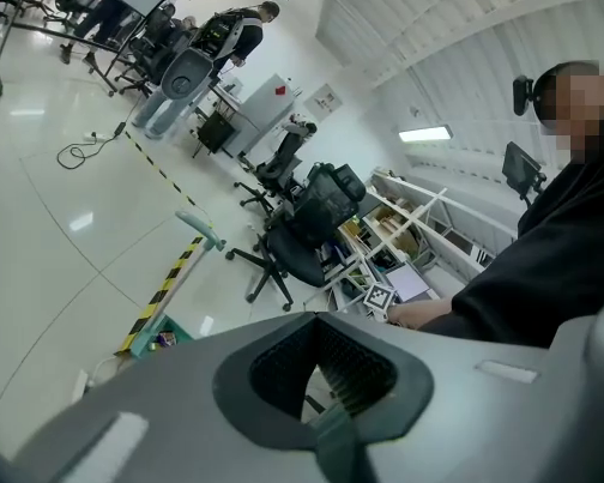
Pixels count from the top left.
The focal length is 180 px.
est. distance the point at (241,207) to the point at (281,94) (m):
2.13
direct distance the point at (261,179)–the point at (257,121) (m):
1.42
camera depth of the point at (257,121) (m):
2.69
the point at (241,207) depth from viewpoint (m):
2.08
the point at (261,89) z-depth (m):
2.37
Distance (the point at (470,160), the point at (171,257)) (m):
3.74
the point at (470,160) depth value (m):
1.96
